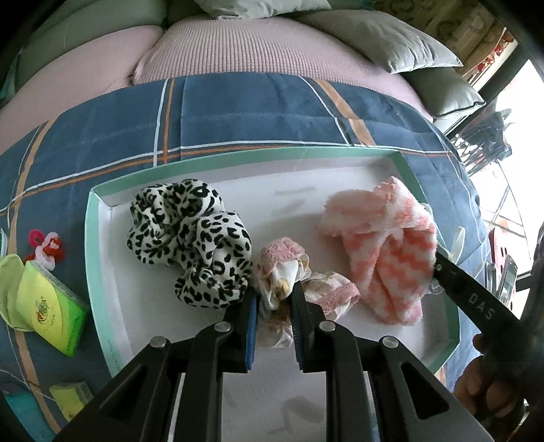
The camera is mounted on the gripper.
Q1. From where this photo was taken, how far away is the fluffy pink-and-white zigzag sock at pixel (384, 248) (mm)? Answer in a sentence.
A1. Along the camera's viewing axis, the fluffy pink-and-white zigzag sock at pixel (384, 248) is 134 mm out.

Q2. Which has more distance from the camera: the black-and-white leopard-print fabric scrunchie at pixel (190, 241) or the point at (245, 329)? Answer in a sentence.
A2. Given the point at (245, 329) and the black-and-white leopard-print fabric scrunchie at pixel (190, 241), the farther one from the lens is the black-and-white leopard-print fabric scrunchie at pixel (190, 241).

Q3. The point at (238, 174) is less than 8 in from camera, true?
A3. yes

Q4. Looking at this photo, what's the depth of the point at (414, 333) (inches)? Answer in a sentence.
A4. The distance from the camera to the point at (414, 333) is 6.0 in.

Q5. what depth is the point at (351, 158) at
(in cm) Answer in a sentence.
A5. The estimated depth of the point at (351, 158) from the camera is 18.0 cm.

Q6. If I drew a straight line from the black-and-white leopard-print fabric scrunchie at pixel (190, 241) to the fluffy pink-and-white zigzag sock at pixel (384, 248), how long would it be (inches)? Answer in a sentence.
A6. Measured point to point, the black-and-white leopard-print fabric scrunchie at pixel (190, 241) and the fluffy pink-and-white zigzag sock at pixel (384, 248) are 5.0 in apart.

